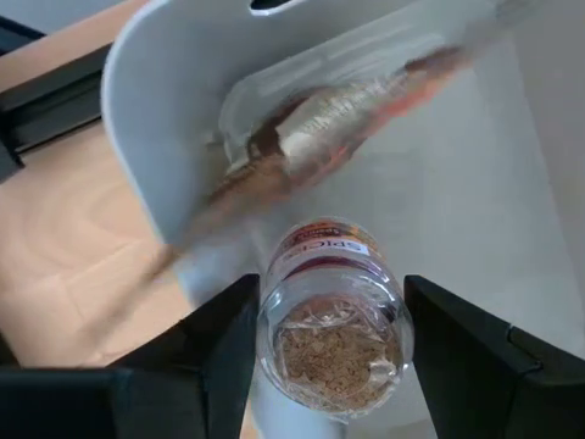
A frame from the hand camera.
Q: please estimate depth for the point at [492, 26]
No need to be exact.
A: 15 cm
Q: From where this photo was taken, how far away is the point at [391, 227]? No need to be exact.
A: 17 cm
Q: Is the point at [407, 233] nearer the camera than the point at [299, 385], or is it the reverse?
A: The point at [299, 385]
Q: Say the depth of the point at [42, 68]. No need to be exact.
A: 16 cm
